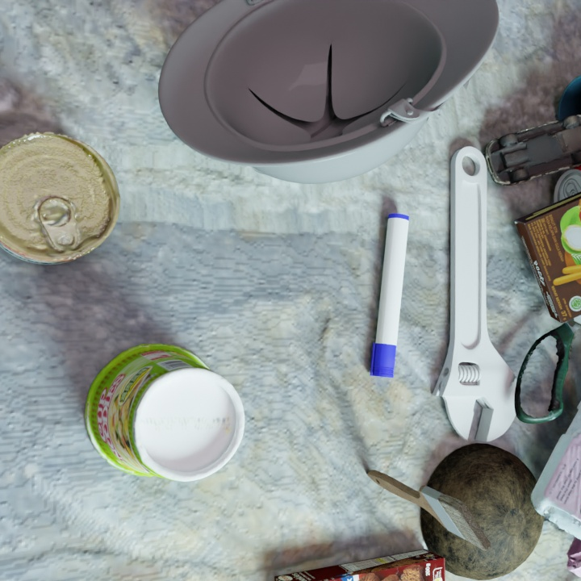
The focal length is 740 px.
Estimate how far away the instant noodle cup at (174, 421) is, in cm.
50.4
